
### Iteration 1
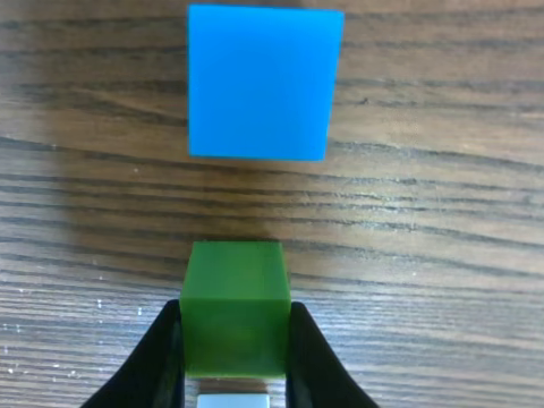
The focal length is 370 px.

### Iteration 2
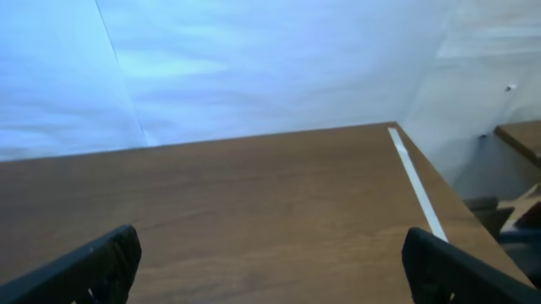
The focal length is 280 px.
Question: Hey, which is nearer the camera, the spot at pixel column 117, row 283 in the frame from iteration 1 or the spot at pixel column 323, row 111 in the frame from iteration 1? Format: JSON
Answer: {"result": "spot at pixel column 323, row 111 in the frame from iteration 1"}

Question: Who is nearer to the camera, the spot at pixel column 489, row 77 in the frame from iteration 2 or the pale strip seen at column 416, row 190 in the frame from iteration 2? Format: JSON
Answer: {"result": "pale strip seen at column 416, row 190 in the frame from iteration 2"}

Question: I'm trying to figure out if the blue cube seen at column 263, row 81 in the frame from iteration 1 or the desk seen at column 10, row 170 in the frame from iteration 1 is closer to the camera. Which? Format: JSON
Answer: {"result": "blue cube"}

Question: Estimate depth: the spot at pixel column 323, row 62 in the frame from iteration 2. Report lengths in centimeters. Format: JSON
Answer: {"result_cm": 73}

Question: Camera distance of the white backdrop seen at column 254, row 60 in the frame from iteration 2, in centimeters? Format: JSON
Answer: {"result_cm": 70}

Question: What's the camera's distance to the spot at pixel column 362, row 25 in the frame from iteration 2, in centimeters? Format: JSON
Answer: {"result_cm": 67}

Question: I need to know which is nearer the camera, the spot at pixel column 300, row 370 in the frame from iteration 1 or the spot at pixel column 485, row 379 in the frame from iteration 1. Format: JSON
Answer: {"result": "spot at pixel column 300, row 370 in the frame from iteration 1"}

